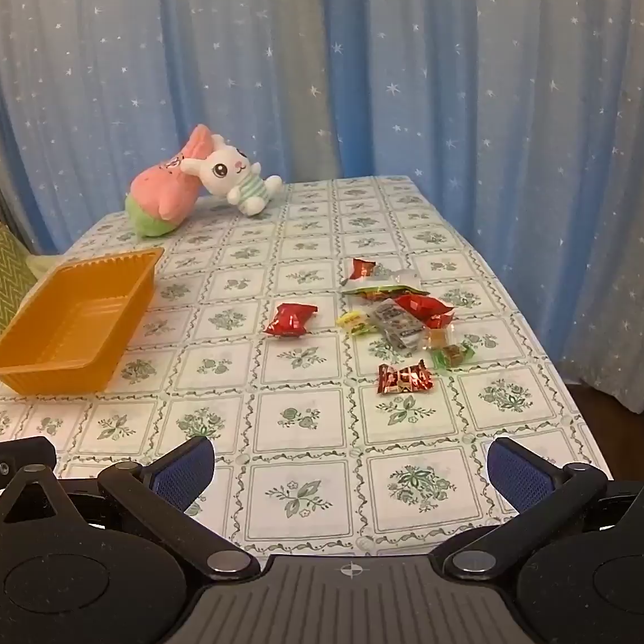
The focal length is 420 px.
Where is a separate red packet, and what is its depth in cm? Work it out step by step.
Position in the image: (412, 378)
Edges: (378, 380), (430, 374)
Size in pixels = sqrt((430 - 378)^2 + (380 - 374)^2) = 52 px
Actual size: about 5.3 cm
Distance from the camera = focal length * actual size / size in pixels = 420 * 5.3 / 52 = 42.8 cm
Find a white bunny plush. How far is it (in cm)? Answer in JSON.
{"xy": [228, 173], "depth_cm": 73.9}
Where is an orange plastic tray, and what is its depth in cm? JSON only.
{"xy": [64, 343], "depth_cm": 51.7}
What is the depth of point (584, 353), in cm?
130.3
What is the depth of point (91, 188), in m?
1.151
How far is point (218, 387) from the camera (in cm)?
43.3
